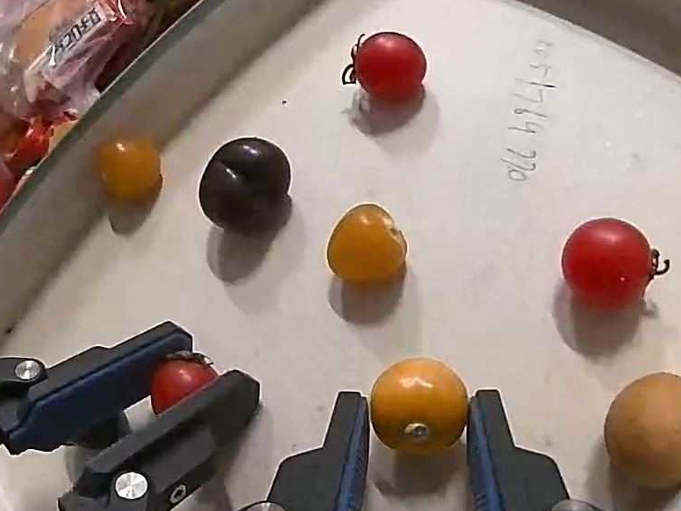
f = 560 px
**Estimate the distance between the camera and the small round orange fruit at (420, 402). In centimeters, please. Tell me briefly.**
I'd say 11.5 centimetres.

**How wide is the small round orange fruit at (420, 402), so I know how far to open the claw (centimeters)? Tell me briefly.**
About 2.1 centimetres, judging by the image.

